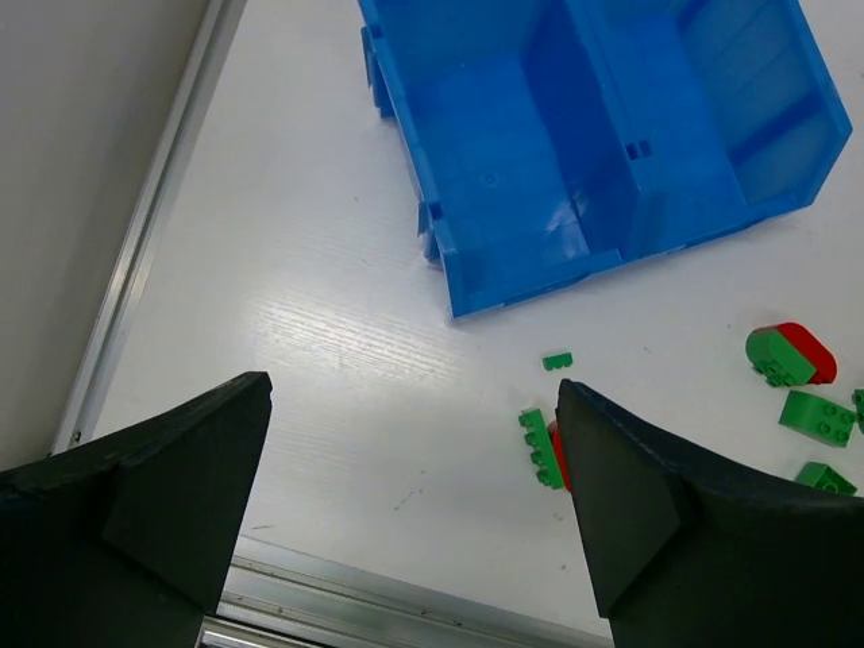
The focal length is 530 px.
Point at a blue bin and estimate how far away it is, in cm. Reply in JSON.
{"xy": [586, 138], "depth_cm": 40.6}
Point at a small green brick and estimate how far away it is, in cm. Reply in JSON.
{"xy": [812, 415], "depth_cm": 43.7}
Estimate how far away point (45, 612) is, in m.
0.07
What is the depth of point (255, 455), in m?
0.14
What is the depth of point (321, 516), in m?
0.43
